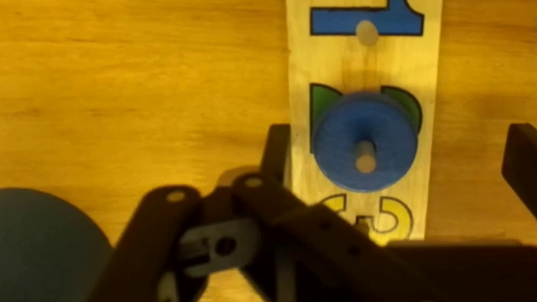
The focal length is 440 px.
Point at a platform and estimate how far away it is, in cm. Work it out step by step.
Position in the image: (322, 61)
Edges: (289, 97), (435, 97)
Size in pixels = 435 − 289 = 146 px
Real size ≈ 5.6 cm
Distance = focal length × real size / size in pixels = 440 × 5.6 / 146 = 16.9 cm
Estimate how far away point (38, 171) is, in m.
0.190
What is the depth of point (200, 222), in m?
0.106
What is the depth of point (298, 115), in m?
0.176
